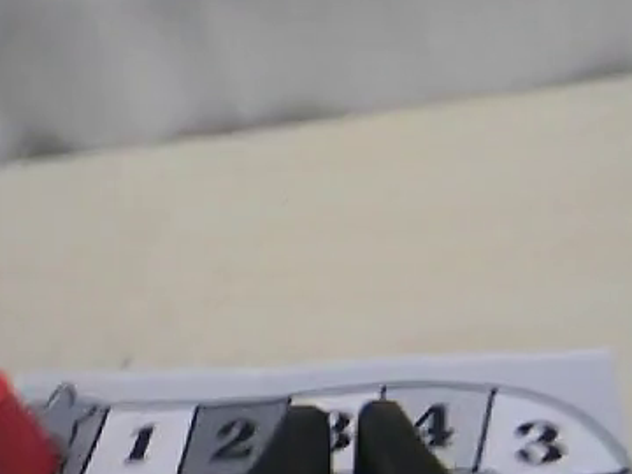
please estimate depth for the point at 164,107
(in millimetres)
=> Depth: 647 mm.
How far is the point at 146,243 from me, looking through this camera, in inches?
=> Approximately 21.3 in.
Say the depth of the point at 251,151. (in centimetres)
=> It's about 60.9 cm away.
